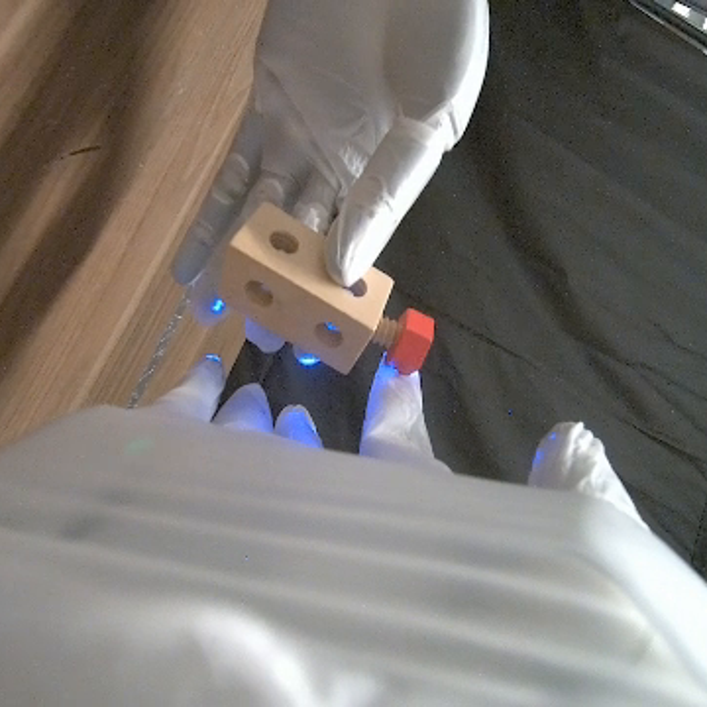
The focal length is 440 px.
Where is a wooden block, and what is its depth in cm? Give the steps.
Location: (325, 315)
Edge pixels: (230, 242), (374, 331)
Size in the image = √((374 - 230)² + (331 - 242)²) = 169 px
Actual size ≈ 6.5 cm
Depth = focal length · actual size / size in the image = 440 · 6.5 / 169 = 16.9 cm
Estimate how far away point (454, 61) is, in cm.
17.8
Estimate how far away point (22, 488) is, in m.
0.065
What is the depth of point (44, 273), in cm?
23.9
